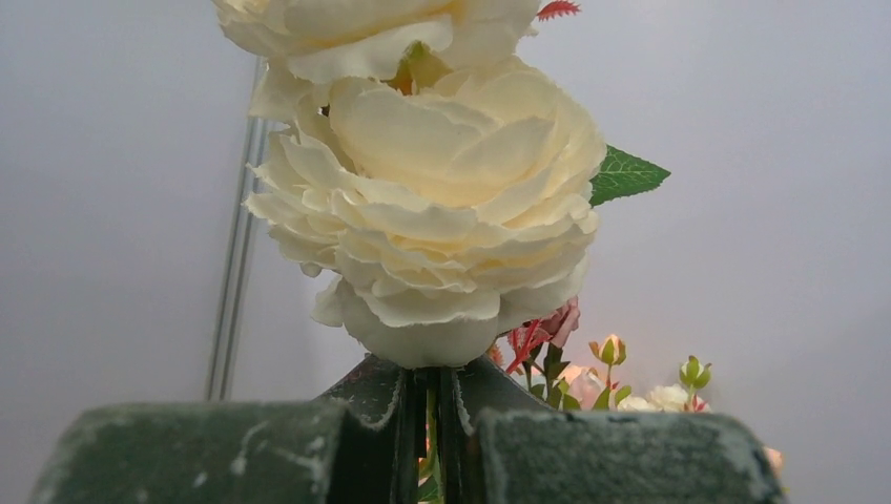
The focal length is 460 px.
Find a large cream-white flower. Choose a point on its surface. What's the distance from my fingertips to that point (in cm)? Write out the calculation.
Where the fingertips would meet: pixel (434, 317), depth ~ 14.9 cm
Large cream-white flower: pixel (425, 200), depth ~ 7.4 cm
Ahead = object depth - fingertip depth = 7.4 - 14.9 = -7.5 cm
Right of the fingertips ~ 0.1 cm
Down from the fingertips ~ -2.9 cm
Straight-line distance = sqrt(ahead**2 + right**2 + down**2) = sqrt((-7.5)**2 + 0.1**2 + (-2.9)**2) = 8.0 cm
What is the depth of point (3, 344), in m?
0.55
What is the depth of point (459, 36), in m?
0.08
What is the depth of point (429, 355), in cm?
8.8
